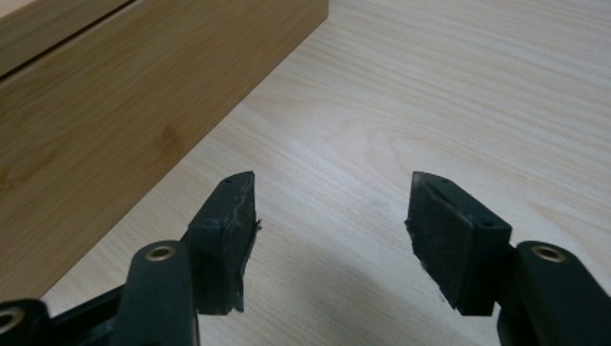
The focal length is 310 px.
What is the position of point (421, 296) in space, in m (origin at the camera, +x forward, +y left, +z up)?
(0.122, -0.046, -0.048)

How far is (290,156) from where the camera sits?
159mm

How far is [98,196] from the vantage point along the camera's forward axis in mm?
126

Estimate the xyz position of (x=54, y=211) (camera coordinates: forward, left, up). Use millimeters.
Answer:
(112, 91, -14)

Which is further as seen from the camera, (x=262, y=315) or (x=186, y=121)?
(x=186, y=121)

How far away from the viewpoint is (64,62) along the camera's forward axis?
0.304ft

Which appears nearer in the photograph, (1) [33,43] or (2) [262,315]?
(1) [33,43]

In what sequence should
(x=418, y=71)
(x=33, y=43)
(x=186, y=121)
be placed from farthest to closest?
1. (x=418, y=71)
2. (x=186, y=121)
3. (x=33, y=43)

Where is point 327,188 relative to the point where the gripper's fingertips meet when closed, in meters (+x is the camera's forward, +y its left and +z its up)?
(0.036, -0.002, -0.001)

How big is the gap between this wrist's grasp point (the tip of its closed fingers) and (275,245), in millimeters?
40

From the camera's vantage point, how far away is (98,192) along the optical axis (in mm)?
125

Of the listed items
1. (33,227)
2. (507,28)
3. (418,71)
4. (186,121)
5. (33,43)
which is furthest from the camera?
(507,28)

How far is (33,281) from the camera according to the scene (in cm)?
11.9

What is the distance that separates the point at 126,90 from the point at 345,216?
3.99 inches

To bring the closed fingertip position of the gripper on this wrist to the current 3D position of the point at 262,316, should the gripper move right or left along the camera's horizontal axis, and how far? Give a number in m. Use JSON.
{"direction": "left", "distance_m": 0.025}

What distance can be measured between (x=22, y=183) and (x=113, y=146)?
0.030 metres

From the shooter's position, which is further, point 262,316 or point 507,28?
point 507,28

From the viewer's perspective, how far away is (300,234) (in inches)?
5.40

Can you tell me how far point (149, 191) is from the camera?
0.149 metres

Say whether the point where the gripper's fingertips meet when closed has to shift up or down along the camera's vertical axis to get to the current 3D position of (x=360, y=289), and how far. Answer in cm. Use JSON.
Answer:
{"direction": "down", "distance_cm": 4.0}

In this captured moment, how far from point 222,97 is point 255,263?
0.284 feet

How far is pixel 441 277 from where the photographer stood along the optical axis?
81 mm

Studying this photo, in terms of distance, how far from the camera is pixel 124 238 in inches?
5.41

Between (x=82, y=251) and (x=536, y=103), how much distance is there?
23.9cm

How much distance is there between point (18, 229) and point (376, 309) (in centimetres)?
12.9

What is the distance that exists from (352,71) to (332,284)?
12.7cm

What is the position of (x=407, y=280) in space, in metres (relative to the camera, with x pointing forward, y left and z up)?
(0.125, -0.041, -0.043)
